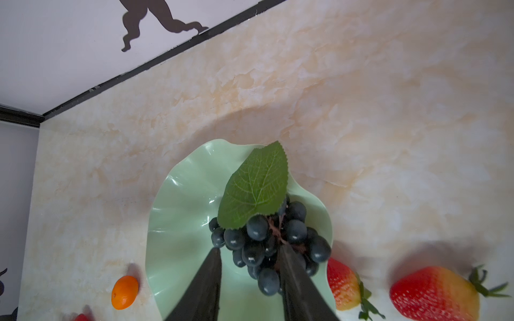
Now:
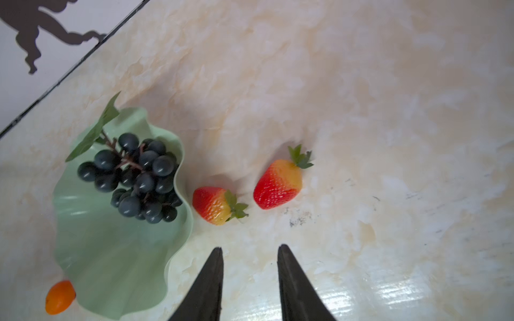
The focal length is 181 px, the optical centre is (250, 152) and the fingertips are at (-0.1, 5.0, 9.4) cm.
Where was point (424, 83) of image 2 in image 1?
out of view
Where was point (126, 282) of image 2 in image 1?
out of view
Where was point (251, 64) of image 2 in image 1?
[409, 126]
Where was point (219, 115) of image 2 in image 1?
[349, 172]
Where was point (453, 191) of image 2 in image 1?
out of view
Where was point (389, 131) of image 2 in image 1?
out of view
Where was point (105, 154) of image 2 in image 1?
[261, 225]
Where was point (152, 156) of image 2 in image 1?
[301, 228]
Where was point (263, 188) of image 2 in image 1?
[418, 296]
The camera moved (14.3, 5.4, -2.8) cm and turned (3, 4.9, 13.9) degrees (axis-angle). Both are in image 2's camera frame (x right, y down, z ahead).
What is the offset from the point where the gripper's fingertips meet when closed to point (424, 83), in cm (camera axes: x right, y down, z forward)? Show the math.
In image 1: out of view, so can't triangulate
Estimated depth ≈ 17.3 cm
Right of the camera ≈ 16.8 cm
Down from the camera ≈ -6.2 cm
Offset = (right, down, depth) - fingertips = (16.8, -6.2, 17.3) - (-0.1, 5.0, 9.4) = (16.9, -11.2, 7.9) cm
Between the fingers? no
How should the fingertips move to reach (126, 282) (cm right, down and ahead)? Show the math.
In image 1: out of view, so can't triangulate
Estimated depth ≈ 22.8 cm
Right of the camera ≈ -15.6 cm
Down from the camera ≈ 15.5 cm
Offset = (right, down, depth) - fingertips = (-15.6, 15.5, 22.8) - (-0.1, 5.0, 9.4) = (-15.5, 10.5, 13.4) cm
Between the fingers? no
